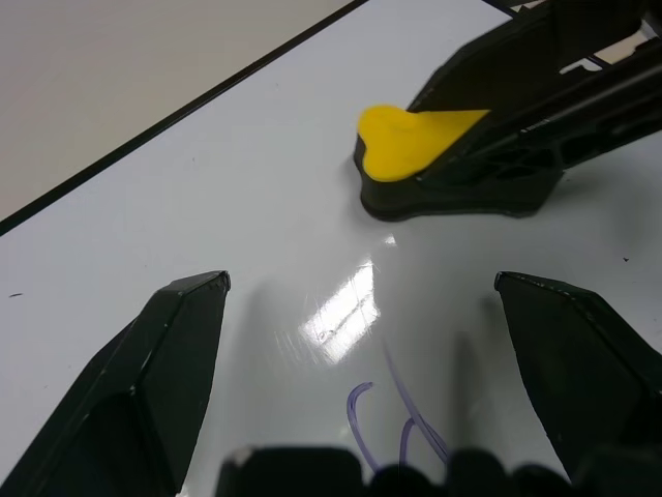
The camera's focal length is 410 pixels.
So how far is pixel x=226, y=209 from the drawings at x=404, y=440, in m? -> Around 0.092 meters.
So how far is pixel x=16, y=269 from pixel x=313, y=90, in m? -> Around 0.128 meters.
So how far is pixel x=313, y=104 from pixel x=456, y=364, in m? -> Around 0.117 meters.
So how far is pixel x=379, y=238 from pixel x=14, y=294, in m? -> Around 0.114 meters.
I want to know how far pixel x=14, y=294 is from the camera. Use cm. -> Around 11.8 centimeters.
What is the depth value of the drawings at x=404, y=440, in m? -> Around 0.110 meters.
